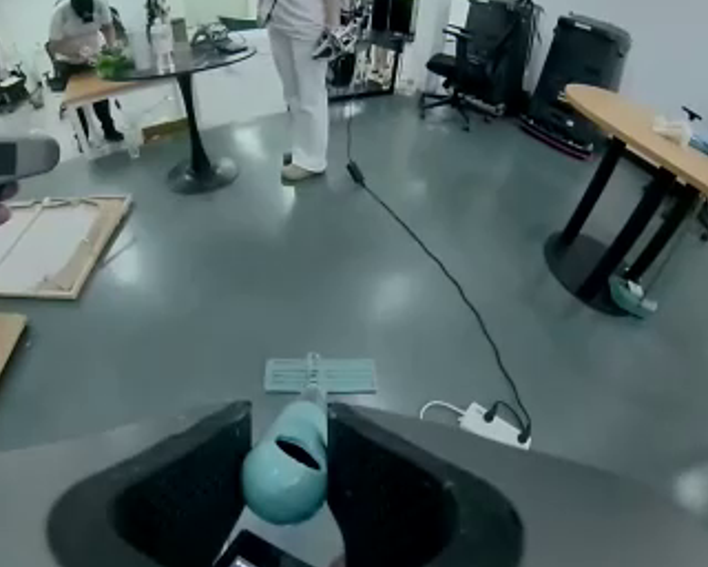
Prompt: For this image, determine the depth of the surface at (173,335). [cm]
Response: 105.7 cm

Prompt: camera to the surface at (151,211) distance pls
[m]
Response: 1.480 m

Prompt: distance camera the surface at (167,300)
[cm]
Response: 114.9 cm

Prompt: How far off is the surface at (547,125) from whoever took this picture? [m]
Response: 2.485 m

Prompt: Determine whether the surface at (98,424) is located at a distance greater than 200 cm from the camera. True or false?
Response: False

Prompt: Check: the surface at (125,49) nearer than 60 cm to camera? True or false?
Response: False

